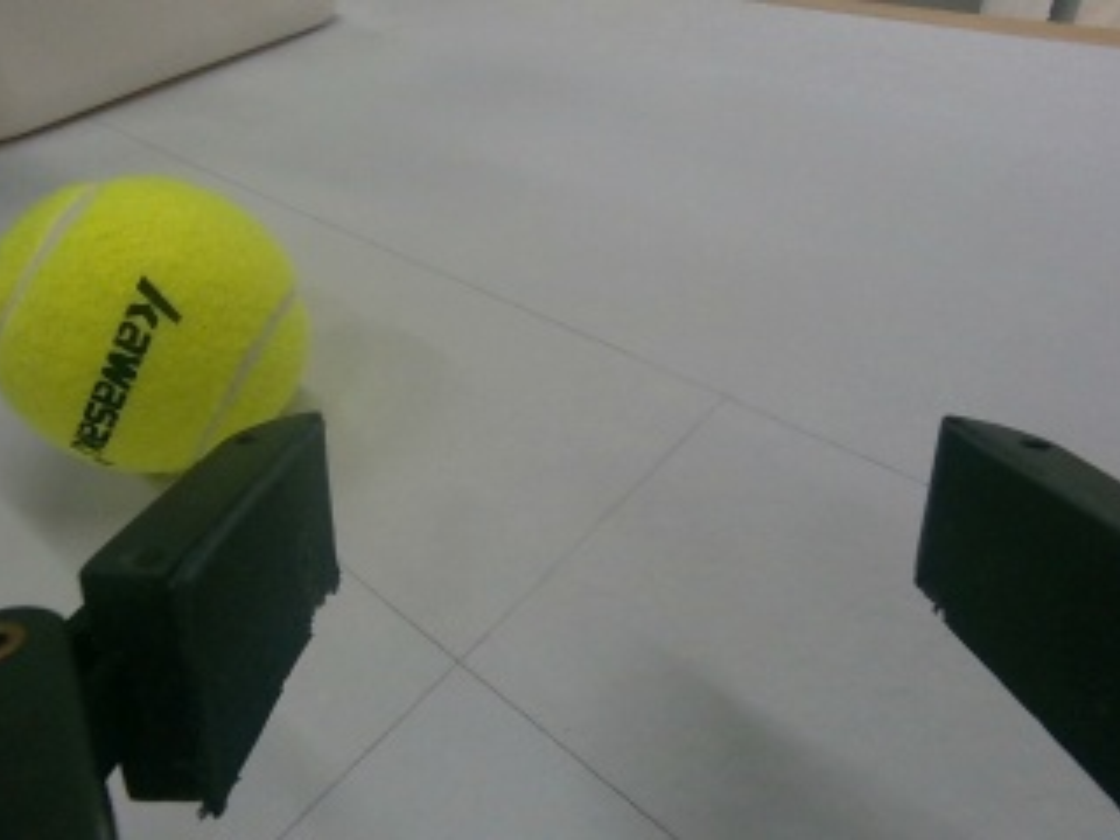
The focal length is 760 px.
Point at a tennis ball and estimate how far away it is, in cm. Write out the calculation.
Position in the image: (141, 309)
Opposite edges: (8, 397), (272, 239)
Apparent size = sqrt((272 - 8)^2 + (397 - 239)^2) = 308 px
Real size ≈ 6.2 cm
Distance = focal length * real size / apparent size = 760 * 6.2 / 308 = 15.3 cm
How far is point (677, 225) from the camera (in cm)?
25.6
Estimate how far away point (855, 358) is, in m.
0.198
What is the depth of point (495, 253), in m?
0.252
